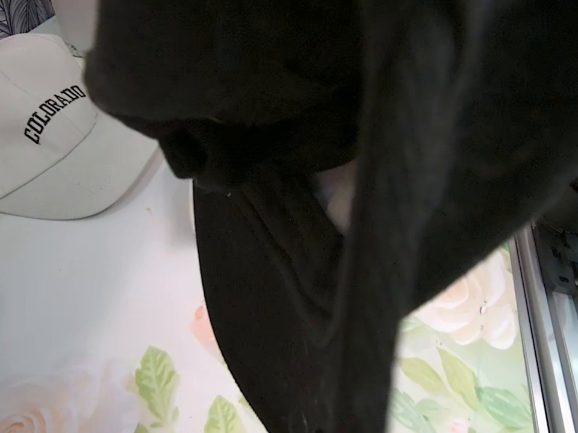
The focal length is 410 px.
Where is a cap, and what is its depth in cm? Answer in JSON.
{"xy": [17, 147], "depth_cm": 40.5}
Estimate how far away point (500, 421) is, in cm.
33.9
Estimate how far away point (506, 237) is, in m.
0.077
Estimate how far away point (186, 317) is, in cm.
35.5
